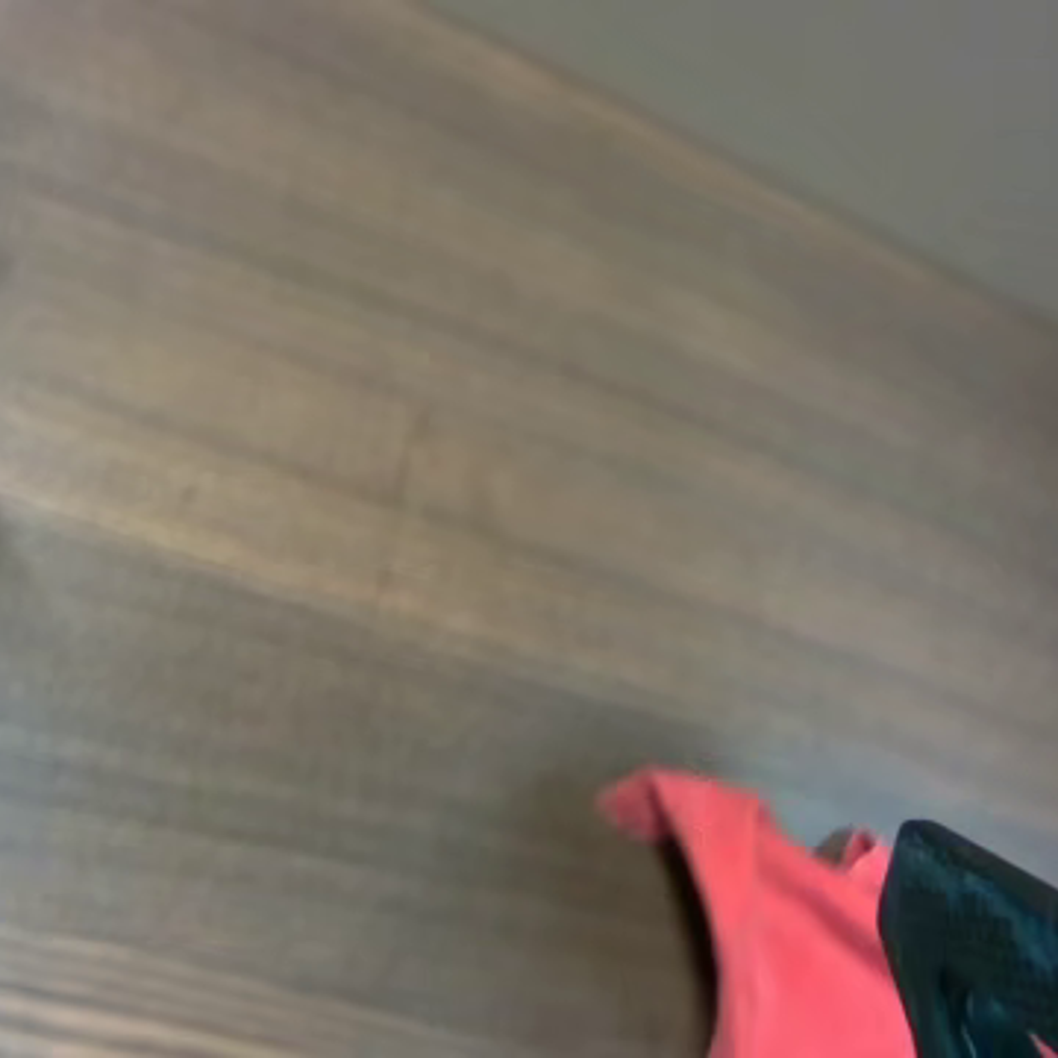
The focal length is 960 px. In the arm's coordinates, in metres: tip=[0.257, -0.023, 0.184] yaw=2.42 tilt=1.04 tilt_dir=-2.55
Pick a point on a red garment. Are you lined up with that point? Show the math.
Red garment: at (803, 980)
Spot straight below the gripper: (127, 1005)
Error right in the picture: about 0.226 m
Error up in the picture: about 0.015 m
Picture right, in the arm's axes = (cos(yaw), sin(yaw)) = (cos(2.42), sin(2.42)) = (-0.751, 0.661)
Picture up, in the arm's axes = (-sin(yaw), cos(yaw)) = (-0.661, -0.751)
Move = error right * picture right + error up * picture up = 0.226 * (-0.751, 0.661) + 0.015 * (-0.661, -0.751) = (-0.180, 0.138) m
New position = tip + move = (0.257, -0.023) + (-0.180, 0.138) = (0.077, 0.115) m
Length of the move = sqrt((-0.180)^2 + 0.138^2) = 0.227 m
Lined up (within 0.02 m)? 0.227 >= 0.02, so no
